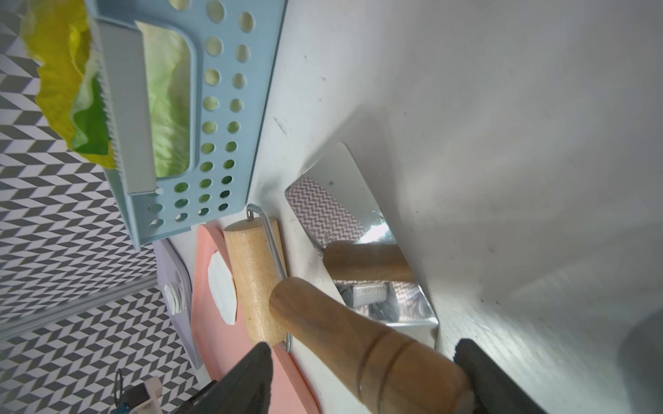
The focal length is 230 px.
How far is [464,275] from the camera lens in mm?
100

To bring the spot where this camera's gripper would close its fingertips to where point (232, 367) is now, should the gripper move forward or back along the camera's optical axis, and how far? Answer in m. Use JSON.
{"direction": "back", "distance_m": 0.019}

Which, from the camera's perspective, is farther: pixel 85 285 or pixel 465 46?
pixel 85 285

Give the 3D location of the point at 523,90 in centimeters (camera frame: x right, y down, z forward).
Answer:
(5.8, -3.7, 7.5)

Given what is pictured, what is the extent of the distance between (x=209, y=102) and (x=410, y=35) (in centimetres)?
11.6

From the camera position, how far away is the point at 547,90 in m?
0.071

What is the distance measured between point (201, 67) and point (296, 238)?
4.43 inches

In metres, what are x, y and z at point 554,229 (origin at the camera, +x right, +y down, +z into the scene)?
(0.070, 0.005, 0.077)

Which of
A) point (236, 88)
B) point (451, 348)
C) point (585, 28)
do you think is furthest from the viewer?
point (236, 88)

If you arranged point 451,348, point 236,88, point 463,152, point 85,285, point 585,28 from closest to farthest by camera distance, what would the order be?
point 585,28, point 463,152, point 451,348, point 236,88, point 85,285

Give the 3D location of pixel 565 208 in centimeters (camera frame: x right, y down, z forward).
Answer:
(7.1, -0.2, 7.4)

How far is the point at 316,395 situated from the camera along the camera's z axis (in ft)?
0.691

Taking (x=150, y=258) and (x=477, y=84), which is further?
(x=150, y=258)

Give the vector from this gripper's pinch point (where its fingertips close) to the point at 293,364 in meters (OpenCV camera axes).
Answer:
(-0.049, 0.085, 0.128)

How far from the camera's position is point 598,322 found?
7.5 cm

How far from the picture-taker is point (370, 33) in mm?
103

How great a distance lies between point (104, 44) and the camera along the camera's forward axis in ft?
0.285

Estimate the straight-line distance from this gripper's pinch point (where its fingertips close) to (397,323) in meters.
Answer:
0.041

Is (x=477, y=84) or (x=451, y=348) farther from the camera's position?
(x=451, y=348)

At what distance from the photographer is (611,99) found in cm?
6.3

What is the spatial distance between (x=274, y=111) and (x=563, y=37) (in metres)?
0.143

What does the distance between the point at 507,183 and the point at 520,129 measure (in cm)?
1.7

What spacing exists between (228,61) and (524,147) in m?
0.144

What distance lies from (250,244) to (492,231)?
154 millimetres

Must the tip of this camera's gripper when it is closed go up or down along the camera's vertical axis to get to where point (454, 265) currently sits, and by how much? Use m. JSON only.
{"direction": "up", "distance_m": 0.030}

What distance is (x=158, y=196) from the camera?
15.8 cm

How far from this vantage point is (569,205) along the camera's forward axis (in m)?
0.073
